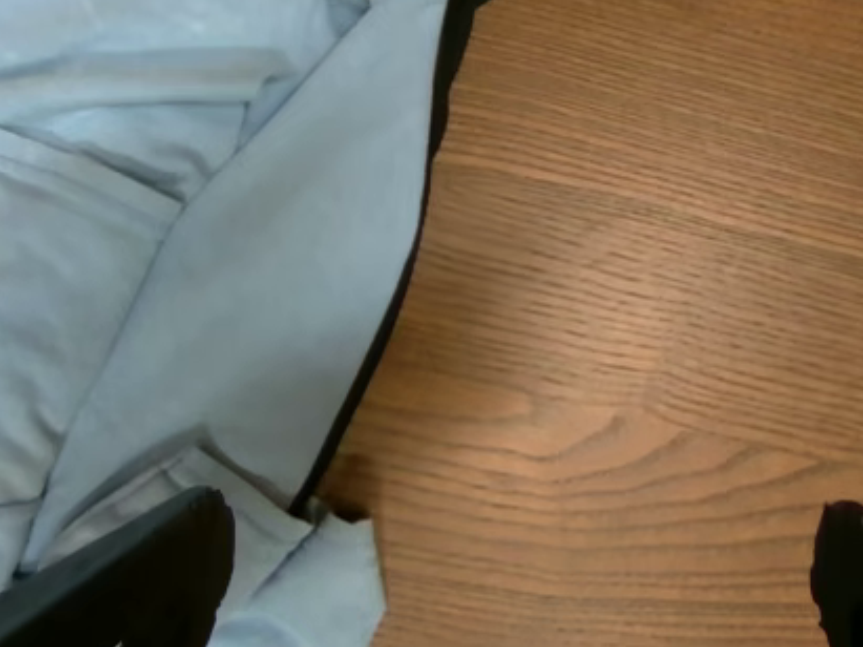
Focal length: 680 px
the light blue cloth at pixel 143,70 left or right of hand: left
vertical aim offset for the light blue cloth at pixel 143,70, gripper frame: up: 3.5 centimetres
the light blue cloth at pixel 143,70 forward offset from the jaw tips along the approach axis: 17.9 centimetres
